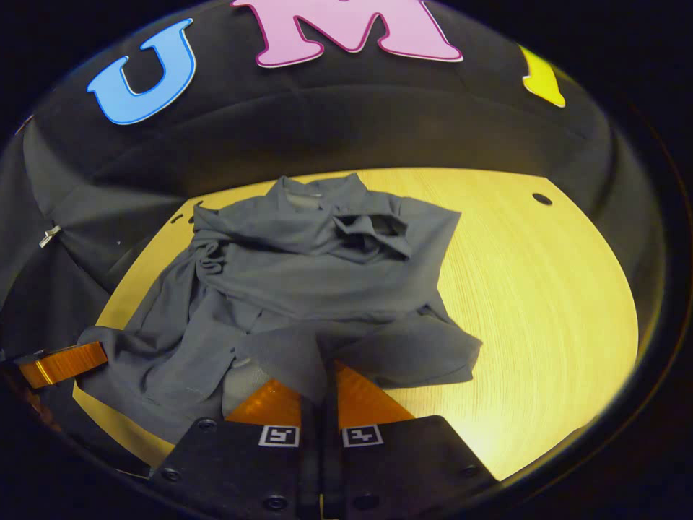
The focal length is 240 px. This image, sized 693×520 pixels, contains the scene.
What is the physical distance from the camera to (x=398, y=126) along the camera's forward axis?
389 millimetres

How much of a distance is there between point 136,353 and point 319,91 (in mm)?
543

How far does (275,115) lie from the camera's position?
0.355 metres

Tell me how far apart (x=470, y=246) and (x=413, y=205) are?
0.398 ft

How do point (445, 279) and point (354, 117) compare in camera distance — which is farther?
point (354, 117)

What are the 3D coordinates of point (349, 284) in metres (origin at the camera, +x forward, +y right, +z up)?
(0.277, 0.003, -0.034)

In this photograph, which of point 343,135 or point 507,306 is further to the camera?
point 343,135

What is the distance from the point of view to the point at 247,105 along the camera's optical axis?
320mm

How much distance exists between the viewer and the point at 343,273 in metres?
0.298

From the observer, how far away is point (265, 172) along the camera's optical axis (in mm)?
515

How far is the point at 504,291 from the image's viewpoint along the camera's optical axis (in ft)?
0.823

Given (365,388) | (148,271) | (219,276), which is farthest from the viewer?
(148,271)

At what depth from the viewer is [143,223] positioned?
21.35 inches

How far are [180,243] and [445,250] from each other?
20.51 inches

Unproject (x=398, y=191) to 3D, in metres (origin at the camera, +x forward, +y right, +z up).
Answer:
(0.451, 0.109, 0.160)

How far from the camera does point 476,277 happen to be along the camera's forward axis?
0.275 m

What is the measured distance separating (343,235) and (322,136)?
0.893 ft

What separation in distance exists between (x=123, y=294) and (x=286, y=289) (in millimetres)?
404

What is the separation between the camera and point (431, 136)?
40.4cm

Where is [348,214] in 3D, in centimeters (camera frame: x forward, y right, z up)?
(30.5, 0.3, 7.0)

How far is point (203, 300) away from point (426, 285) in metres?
0.274

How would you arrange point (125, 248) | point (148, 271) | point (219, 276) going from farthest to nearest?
point (125, 248)
point (148, 271)
point (219, 276)

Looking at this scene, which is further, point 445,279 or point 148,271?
point 148,271
